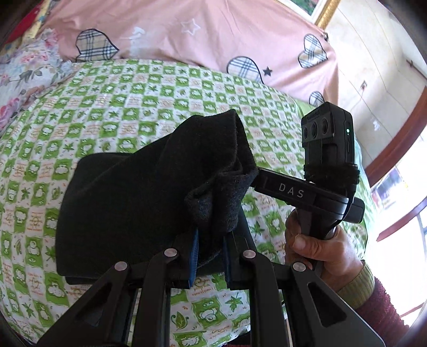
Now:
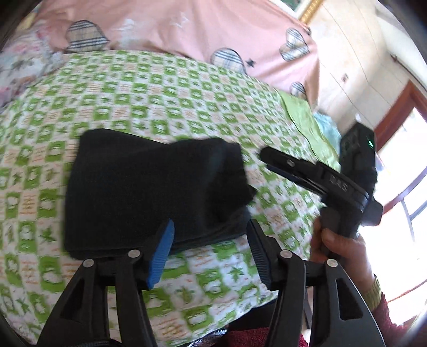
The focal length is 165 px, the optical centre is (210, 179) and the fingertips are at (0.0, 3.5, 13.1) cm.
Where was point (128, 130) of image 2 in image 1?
[134, 149]
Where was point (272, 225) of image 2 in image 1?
[278, 255]
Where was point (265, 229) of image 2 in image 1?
[270, 257]
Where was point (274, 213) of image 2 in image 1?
[282, 241]
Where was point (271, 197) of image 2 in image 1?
[281, 223]
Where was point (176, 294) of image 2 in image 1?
[172, 319]
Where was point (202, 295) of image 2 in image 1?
[196, 322]
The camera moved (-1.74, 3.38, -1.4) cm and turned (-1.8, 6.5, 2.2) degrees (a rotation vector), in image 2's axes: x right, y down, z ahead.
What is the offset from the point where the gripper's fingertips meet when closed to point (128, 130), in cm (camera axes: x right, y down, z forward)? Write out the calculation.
Match in image 1: (134, 149)
Lens distortion: too large to triangulate
Estimated depth ≈ 26.6 cm
Right of the camera ≈ -15.0 cm
Down from the camera ≈ -9.0 cm
Offset = (right, down, depth) - fingertips = (-15.0, -9.0, 26.6) - (0.0, 3.5, 13.1) = (-15.0, -12.5, 13.5) cm
Between the fingers? no
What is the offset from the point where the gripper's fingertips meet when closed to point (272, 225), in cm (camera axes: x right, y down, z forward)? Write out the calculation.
Match in image 1: (278, 255)
Lens distortion: too large to triangulate
Estimated depth ≈ 27.0 cm
Right of the camera ≈ 11.0 cm
Down from the camera ≈ 8.3 cm
Offset = (right, down, depth) - fingertips = (11.0, 8.3, 27.0) - (0.0, 3.5, 13.1) = (11.0, 4.8, 13.9) cm
Between the fingers? no
